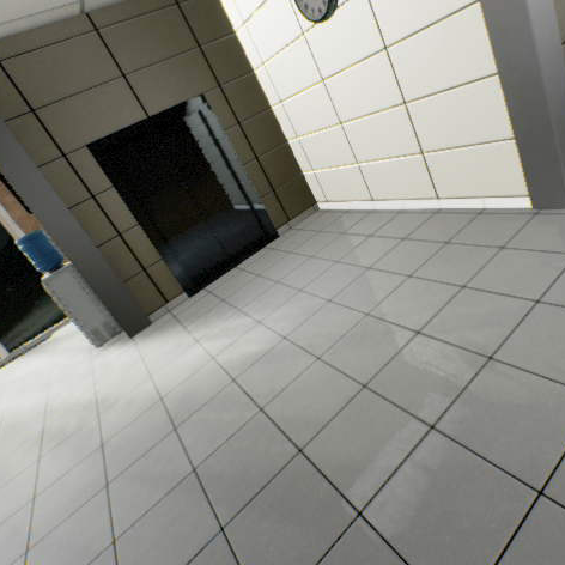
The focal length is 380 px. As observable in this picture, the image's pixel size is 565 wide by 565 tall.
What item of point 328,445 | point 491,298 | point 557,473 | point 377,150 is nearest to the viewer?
point 557,473

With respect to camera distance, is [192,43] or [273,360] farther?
[192,43]

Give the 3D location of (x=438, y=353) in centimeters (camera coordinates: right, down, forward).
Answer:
(91, 40, 219)

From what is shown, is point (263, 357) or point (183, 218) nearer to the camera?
point (263, 357)

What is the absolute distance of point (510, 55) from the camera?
2368mm

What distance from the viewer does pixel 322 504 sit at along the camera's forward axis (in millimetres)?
1816

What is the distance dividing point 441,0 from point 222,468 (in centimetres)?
344

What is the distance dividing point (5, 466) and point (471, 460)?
150 inches

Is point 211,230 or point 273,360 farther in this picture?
point 211,230

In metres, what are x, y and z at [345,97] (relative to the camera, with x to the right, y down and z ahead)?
(0.68, -1.99, 3.90)

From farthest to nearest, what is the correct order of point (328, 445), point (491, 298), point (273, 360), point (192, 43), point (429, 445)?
point (192, 43) → point (273, 360) → point (491, 298) → point (328, 445) → point (429, 445)

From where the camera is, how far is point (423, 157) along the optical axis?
11.7 feet

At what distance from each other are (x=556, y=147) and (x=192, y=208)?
13.1ft

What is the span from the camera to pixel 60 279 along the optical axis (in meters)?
4.73

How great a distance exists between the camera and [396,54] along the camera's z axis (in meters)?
3.09

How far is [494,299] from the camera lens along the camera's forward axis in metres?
2.32

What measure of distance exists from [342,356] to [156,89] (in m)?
3.86

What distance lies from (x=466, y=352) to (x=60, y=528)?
8.68ft

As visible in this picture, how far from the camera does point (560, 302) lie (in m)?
2.05

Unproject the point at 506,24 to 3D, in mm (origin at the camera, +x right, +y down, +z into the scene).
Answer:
(1478, -1700, 2270)

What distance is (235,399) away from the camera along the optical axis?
9.18 ft

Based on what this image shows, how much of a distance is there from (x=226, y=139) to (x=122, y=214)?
1.60m

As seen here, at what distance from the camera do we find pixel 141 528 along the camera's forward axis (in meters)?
2.25
